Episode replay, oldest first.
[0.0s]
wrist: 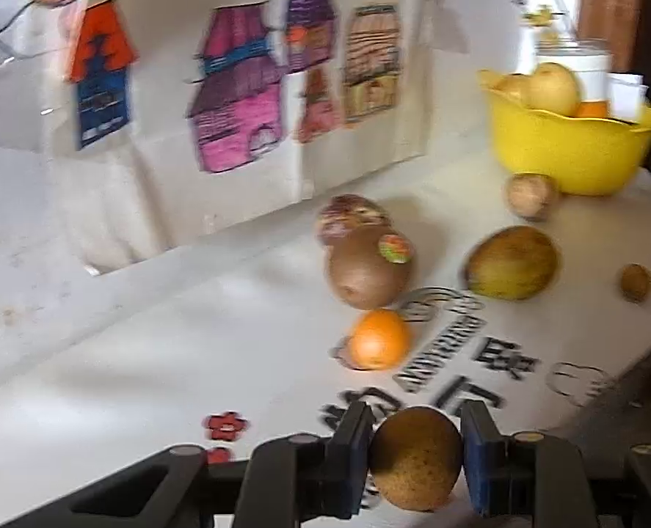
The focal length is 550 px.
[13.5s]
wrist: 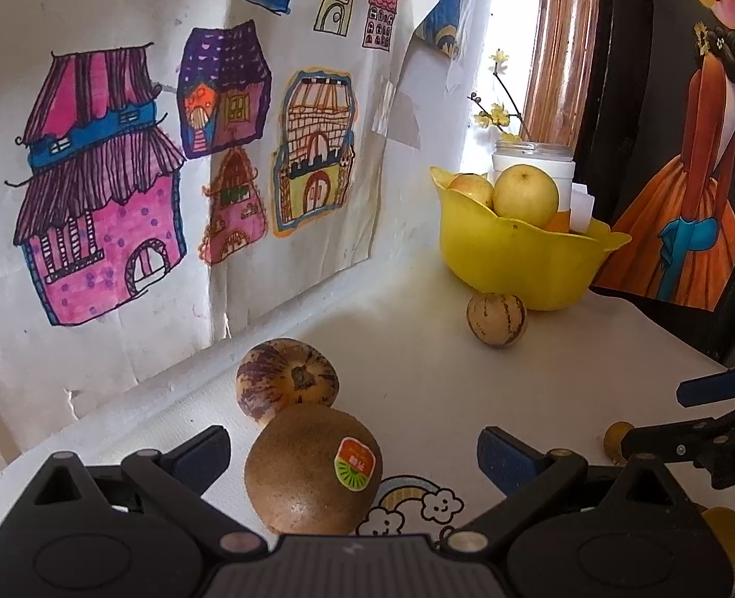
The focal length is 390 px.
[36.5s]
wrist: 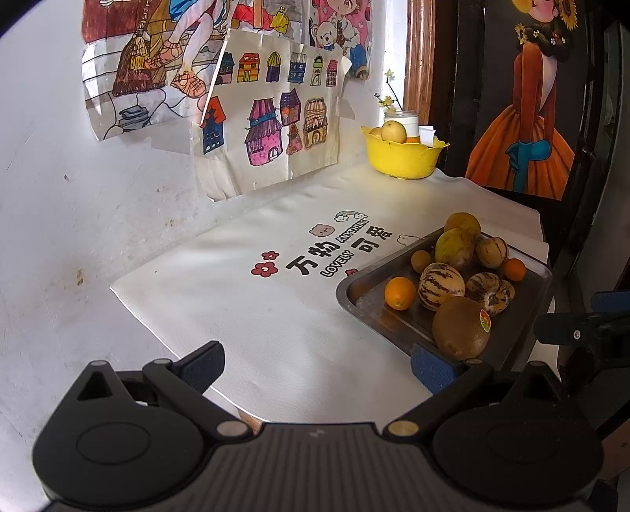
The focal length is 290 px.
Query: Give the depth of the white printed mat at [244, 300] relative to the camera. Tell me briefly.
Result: About 30.4 cm from the camera.
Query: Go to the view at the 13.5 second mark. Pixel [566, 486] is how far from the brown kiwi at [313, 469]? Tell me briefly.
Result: It comes to 9.1 cm.
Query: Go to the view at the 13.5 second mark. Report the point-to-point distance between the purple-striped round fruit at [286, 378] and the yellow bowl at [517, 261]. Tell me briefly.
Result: approx 23.1 cm
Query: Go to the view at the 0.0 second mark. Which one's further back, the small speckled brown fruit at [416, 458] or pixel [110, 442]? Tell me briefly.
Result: Pixel [110, 442] is more distant.
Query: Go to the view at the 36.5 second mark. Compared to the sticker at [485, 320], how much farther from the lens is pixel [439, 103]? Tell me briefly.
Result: Around 48.6 cm deeper.
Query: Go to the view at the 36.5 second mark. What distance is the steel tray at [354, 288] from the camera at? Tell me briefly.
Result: Approximately 31.5 cm.
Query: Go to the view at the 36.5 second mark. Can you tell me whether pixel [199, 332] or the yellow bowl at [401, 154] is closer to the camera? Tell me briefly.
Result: It's pixel [199, 332].
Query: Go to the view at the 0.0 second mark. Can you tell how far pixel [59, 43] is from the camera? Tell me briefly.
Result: Approximately 25.1 cm.
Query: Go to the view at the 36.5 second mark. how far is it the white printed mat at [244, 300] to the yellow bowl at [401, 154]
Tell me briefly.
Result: About 48.4 cm.
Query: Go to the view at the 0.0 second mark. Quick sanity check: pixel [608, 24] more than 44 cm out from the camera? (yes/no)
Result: yes
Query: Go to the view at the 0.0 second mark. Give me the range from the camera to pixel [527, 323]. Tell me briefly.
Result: I'd say 34.8 cm.
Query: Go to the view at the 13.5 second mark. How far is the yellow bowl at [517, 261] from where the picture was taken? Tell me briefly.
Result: 32.1 cm from the camera.
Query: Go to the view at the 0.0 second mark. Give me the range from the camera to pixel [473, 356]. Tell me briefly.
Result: Pixel [473, 356] sits about 32.0 cm away.
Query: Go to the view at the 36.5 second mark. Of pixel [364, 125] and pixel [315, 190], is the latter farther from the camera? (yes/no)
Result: no
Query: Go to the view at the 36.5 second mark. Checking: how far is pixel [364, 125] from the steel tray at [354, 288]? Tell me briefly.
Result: roughly 55.1 cm
